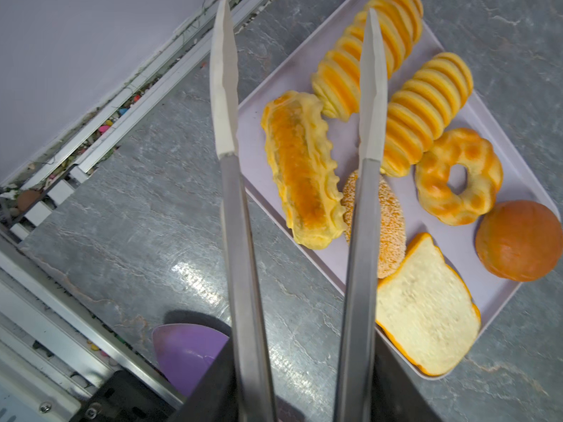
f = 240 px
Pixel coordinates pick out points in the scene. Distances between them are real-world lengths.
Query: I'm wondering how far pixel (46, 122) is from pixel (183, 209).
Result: 6.2 inches.
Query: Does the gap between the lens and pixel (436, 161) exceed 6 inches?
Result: Yes.
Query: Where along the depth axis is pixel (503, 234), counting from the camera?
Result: 9.9 inches.
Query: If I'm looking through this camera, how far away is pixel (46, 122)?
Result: 10.3 inches.
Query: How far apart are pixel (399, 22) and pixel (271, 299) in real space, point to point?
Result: 11.8 inches.
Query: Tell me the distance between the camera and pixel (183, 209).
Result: 10.3 inches.
